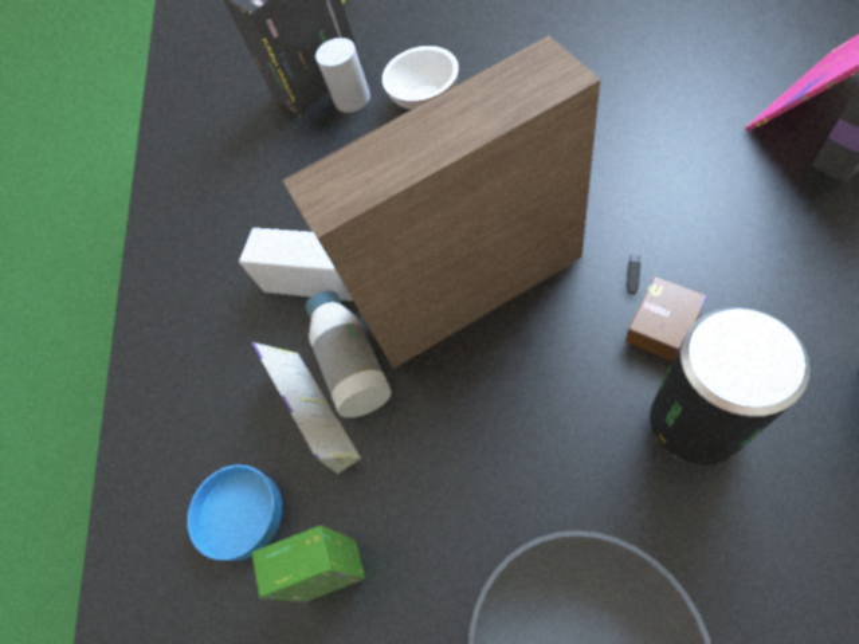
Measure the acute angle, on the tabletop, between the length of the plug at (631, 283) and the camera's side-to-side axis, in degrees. 77°
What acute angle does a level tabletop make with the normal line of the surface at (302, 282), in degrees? 0°
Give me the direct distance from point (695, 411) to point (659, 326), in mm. 116 mm
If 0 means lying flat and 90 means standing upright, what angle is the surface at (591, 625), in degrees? 0°
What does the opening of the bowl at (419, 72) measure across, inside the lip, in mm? 72 mm
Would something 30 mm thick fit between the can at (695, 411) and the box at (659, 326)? no
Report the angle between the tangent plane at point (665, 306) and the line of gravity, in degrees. 90°
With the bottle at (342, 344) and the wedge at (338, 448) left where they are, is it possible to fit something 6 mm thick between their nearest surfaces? yes
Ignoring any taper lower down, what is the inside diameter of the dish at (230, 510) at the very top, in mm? 67 mm
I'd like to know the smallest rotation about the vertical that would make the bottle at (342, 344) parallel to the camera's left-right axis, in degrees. 65°
